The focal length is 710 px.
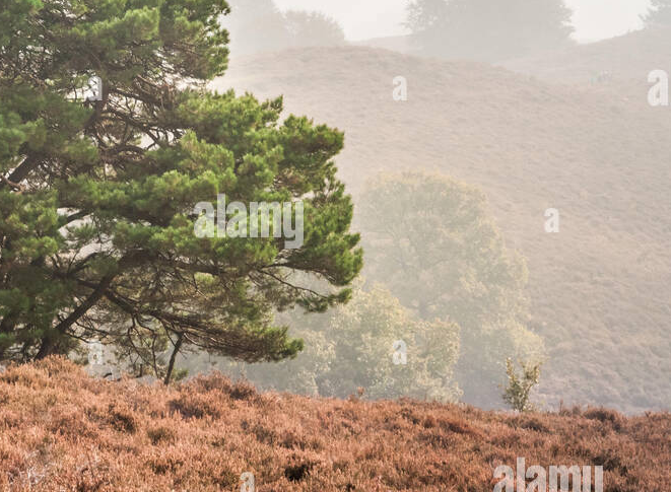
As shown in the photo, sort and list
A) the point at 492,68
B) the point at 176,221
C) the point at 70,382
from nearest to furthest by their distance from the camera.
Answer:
the point at 70,382 < the point at 176,221 < the point at 492,68

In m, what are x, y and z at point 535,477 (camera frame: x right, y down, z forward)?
(2.07, 2.44, 7.69)

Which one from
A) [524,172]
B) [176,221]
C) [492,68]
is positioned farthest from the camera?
[492,68]

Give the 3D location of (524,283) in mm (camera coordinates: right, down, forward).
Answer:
(12132, 2507, 48161)

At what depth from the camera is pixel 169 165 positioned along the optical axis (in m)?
13.4

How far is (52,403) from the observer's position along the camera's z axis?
8.05m

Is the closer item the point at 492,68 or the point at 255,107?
the point at 255,107

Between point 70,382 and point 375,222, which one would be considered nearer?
point 70,382

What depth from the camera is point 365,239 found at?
5024 cm

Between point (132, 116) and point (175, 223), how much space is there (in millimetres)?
3915

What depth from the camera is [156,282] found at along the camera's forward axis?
1385 centimetres

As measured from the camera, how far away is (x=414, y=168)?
2036 inches

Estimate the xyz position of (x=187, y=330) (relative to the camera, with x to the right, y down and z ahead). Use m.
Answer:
(-3.13, 1.78, 14.61)

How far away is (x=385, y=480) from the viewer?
6.78m

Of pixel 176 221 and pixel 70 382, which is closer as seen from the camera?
pixel 70 382

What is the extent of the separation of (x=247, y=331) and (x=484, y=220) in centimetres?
3592

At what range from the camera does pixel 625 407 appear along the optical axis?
39418 mm

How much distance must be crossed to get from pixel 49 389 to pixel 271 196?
5.50 metres

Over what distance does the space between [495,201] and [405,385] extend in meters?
27.0

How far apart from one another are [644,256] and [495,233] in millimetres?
13862

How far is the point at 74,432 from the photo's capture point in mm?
6929

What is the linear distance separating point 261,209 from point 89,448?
6889mm

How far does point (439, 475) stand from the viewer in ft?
23.3
